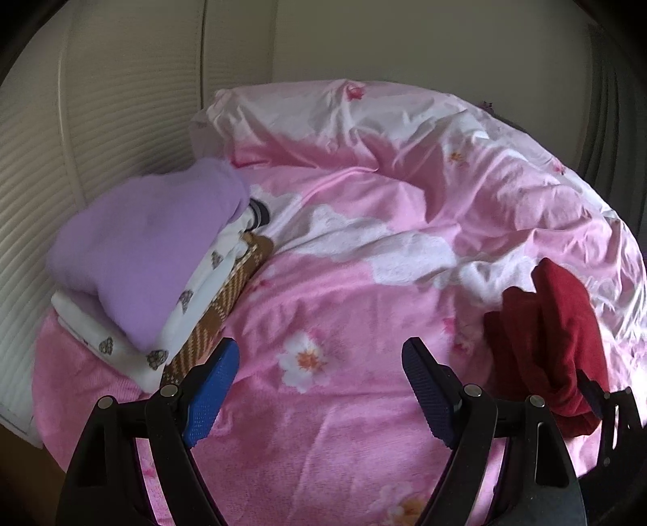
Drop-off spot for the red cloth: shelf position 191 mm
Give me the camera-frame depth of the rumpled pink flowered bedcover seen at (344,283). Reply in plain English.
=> 28.7 cm, roughly.
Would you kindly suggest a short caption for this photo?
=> Robot grippers over a bed with cloths
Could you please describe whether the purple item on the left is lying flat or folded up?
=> The purple item is folded up into a soft bundle.
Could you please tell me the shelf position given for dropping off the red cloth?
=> 191 mm
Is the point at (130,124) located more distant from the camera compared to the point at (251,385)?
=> yes
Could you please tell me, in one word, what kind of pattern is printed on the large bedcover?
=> Floral
